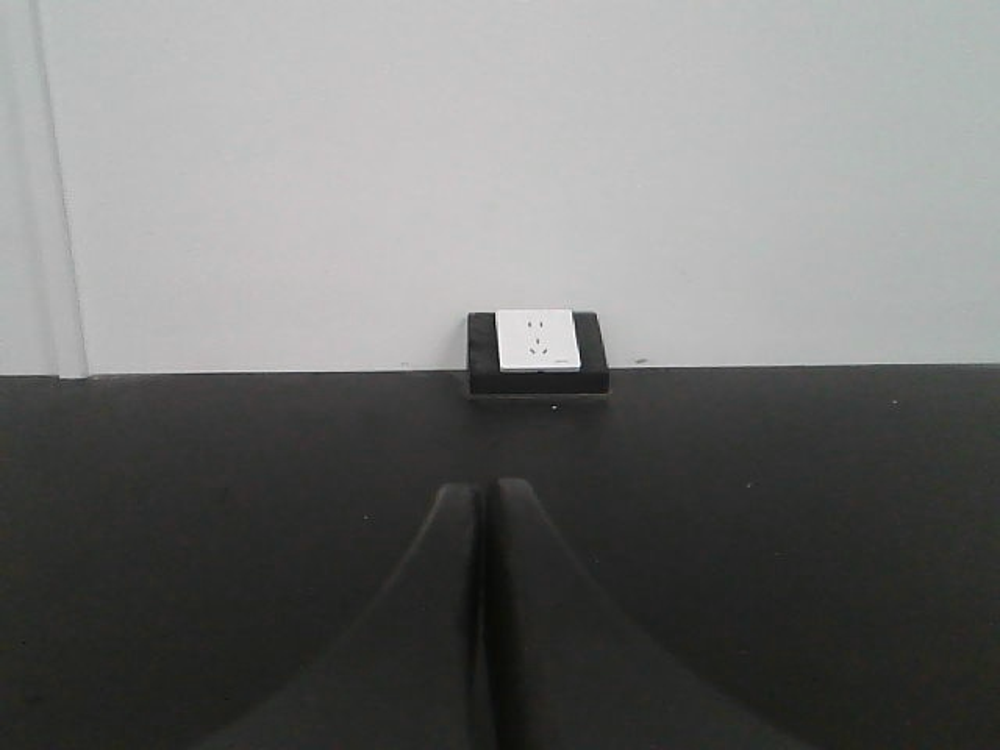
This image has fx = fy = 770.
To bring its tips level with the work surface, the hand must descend 21 cm.
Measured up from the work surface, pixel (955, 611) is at 0 cm.
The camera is 27 cm above the work surface.
